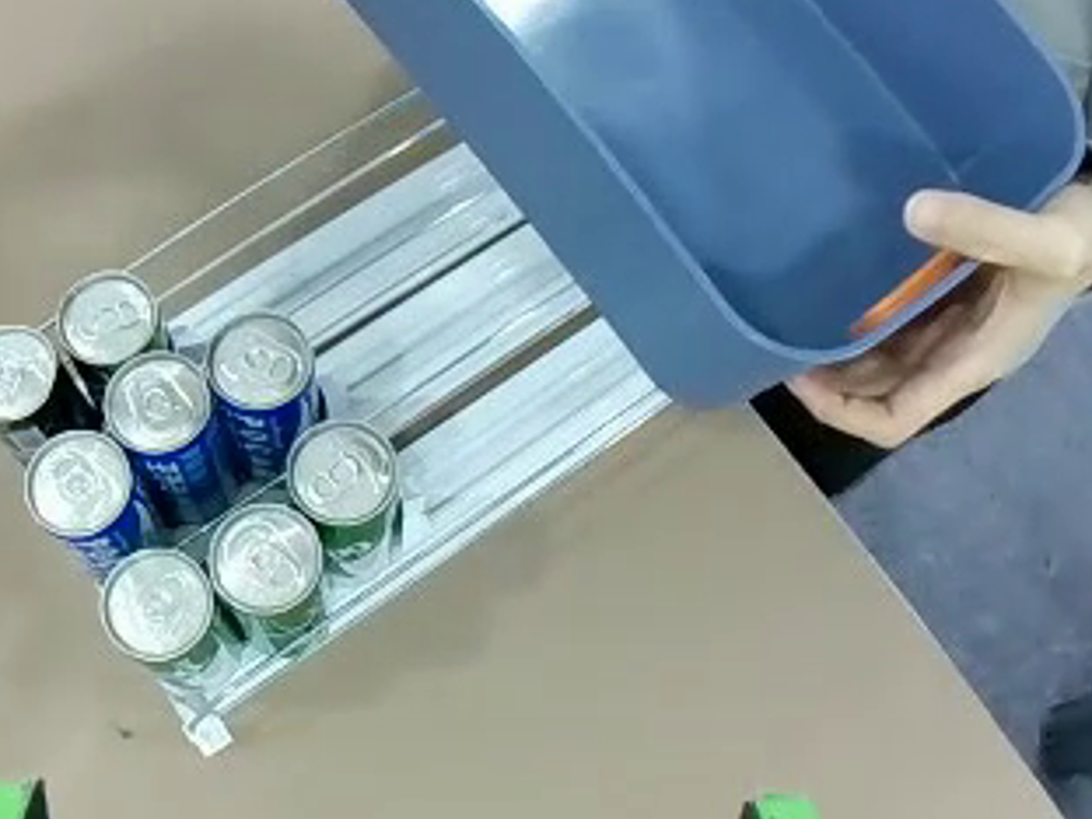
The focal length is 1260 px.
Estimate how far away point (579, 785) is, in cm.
67.1
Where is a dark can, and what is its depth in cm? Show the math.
Location: (260, 358)
Edges: (218, 404), (315, 388)
Size in the image = sqrt((315 - 218)**2 + (404 - 388)**2) = 98 px
True size ~ 4.6 cm
Distance = focal length * true size / size in the image = 1260 * 4.6 / 98 = 59.1 cm
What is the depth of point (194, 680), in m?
0.672
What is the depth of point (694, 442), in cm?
72.9
